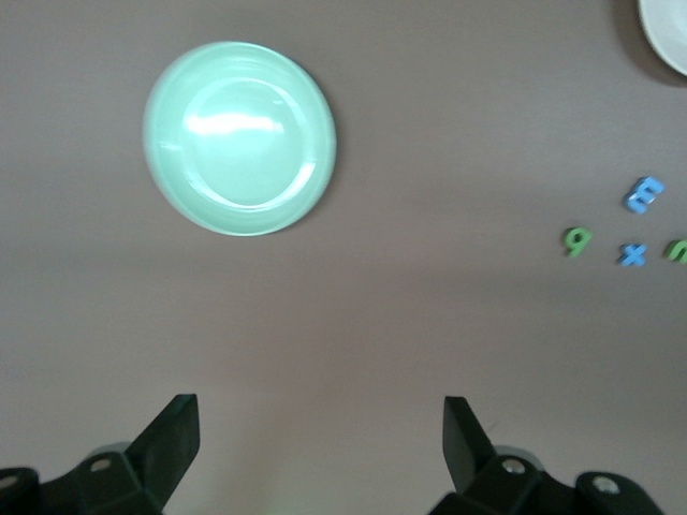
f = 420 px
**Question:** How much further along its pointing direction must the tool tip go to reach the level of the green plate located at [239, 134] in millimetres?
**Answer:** 314 millimetres.

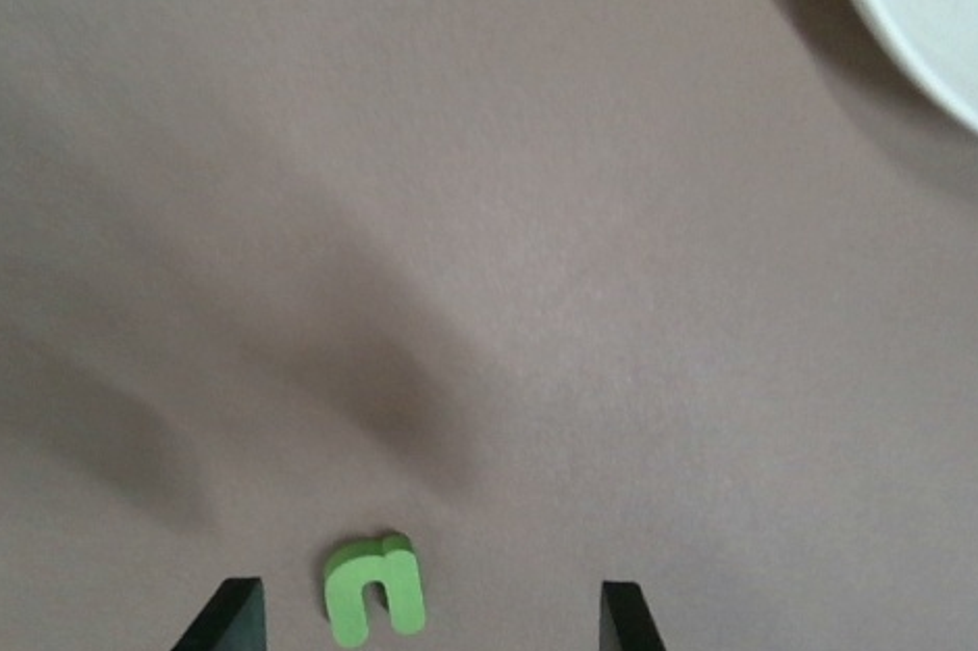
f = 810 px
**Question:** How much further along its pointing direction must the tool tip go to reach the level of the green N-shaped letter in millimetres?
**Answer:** 32 millimetres.

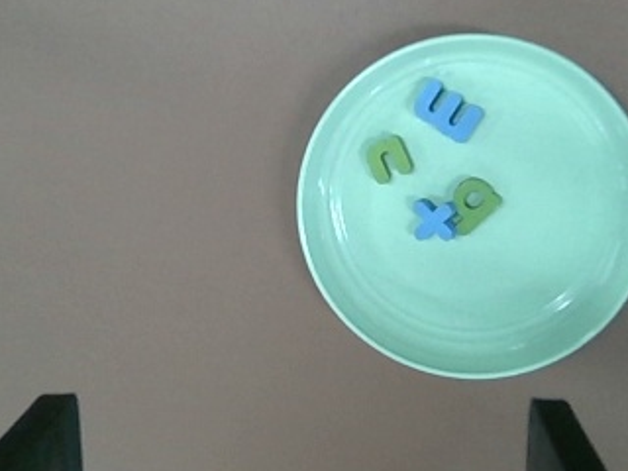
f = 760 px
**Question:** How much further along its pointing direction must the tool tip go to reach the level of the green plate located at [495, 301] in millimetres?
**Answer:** 291 millimetres.

